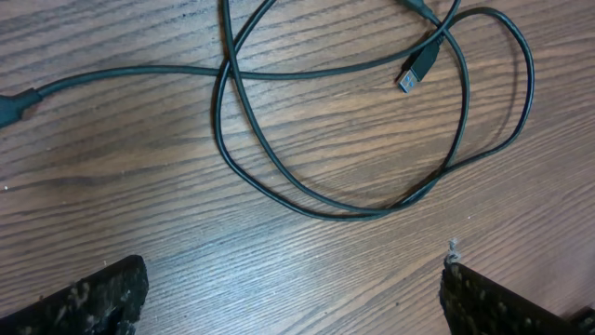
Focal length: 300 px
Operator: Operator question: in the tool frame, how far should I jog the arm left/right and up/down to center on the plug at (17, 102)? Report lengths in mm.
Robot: 140 left; 36 up
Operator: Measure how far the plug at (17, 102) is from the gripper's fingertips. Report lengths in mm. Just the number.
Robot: 164
